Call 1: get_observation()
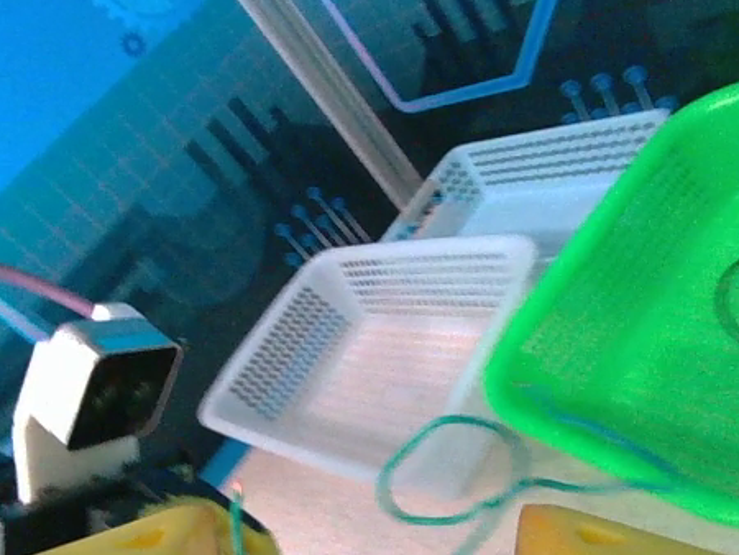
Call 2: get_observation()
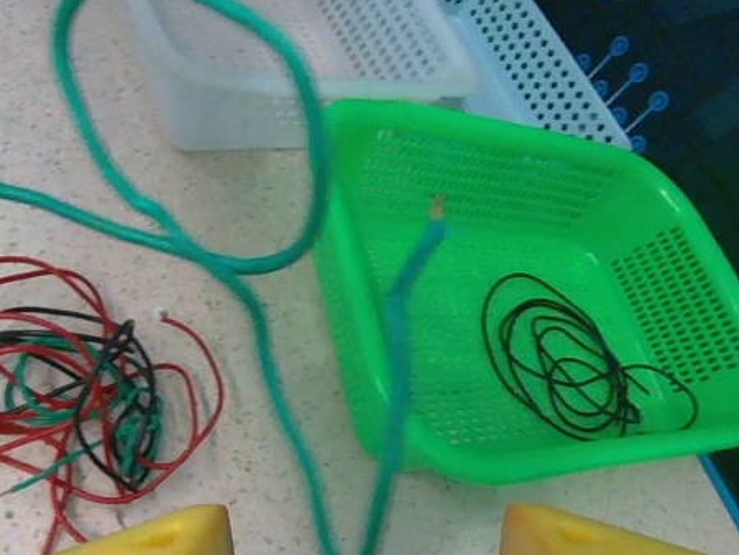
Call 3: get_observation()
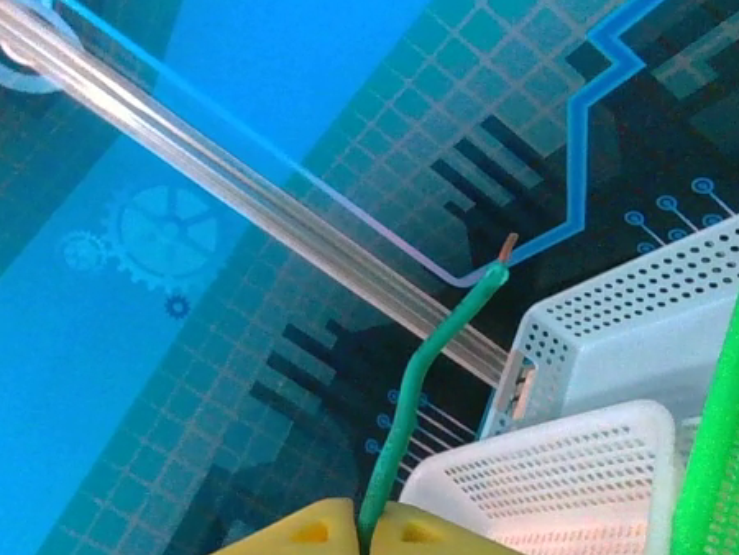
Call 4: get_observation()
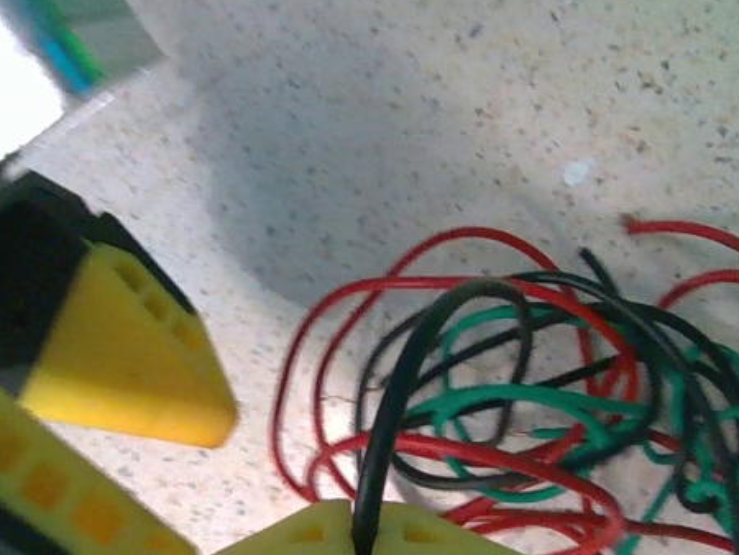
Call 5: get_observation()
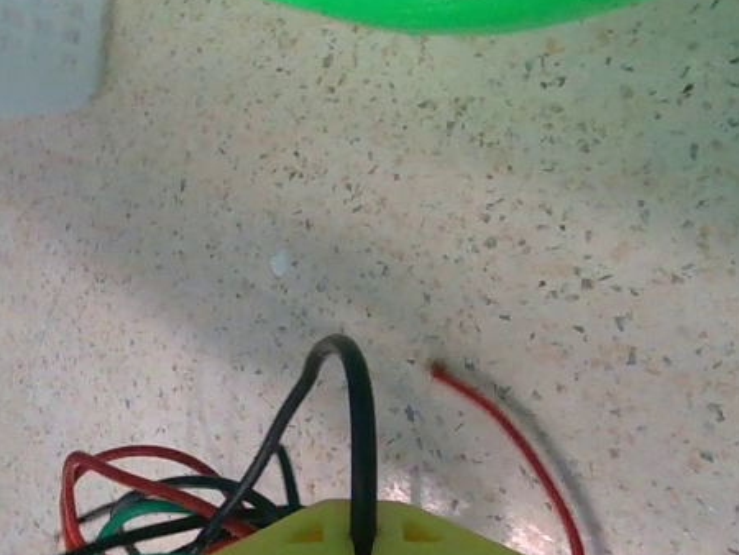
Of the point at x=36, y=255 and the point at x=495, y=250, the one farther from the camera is the point at x=36, y=255.
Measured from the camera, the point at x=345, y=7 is 89 mm away.
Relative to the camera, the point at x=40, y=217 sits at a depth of 338 mm.
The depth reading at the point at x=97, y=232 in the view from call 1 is 753 mm.
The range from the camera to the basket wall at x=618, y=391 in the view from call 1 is 531 mm.
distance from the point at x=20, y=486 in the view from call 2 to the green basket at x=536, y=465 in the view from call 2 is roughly 255 mm
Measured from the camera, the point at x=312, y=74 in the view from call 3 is 659 mm away.
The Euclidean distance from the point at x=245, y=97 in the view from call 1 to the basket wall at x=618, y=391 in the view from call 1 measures 593 mm.
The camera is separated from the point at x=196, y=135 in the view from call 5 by 257 mm.
